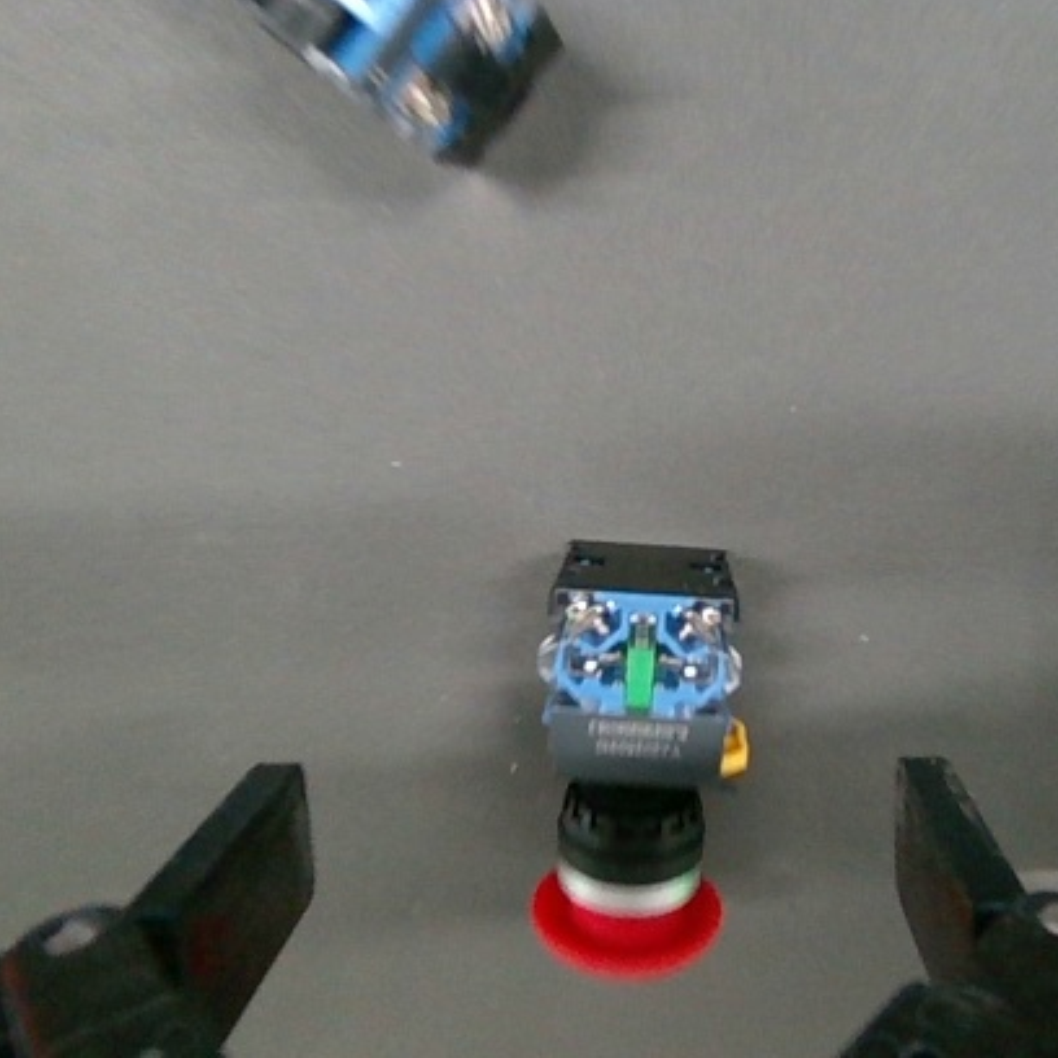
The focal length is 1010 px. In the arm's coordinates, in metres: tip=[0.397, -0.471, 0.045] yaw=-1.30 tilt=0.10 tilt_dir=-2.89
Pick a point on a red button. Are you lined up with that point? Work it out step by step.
Red button: at (641, 787)
Where the gripper would land: (610, 787)
Offset right in the picture: about 0.005 m
Offset up in the picture: about 0.000 m
Picture right, in the arm's axes = (cos(yaw), sin(yaw)) = (cos(-1.30), sin(-1.30)) = (0.267, -0.964)
Picture up, in the arm's axes = (-sin(yaw), cos(yaw)) = (0.964, 0.267)
Move = offset right * picture right + offset up * picture up = 0.005 * (0.267, -0.964) + 0.000 * (0.964, 0.267) = (0.001, -0.005) m
New position = tip + move = (0.397, -0.471) + (0.001, -0.005) = (0.398, -0.476) m
Length of the move = sqrt(0.001^2 + (-0.005)^2) = 0.005 m
Lined up (within 0.02 m)? 0.005 < 0.02, so yes
